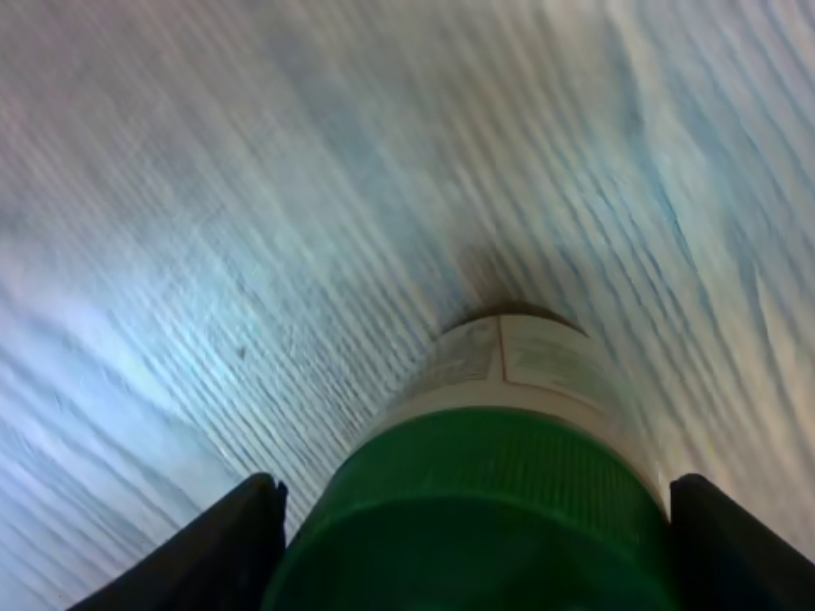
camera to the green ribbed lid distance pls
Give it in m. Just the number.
0.07
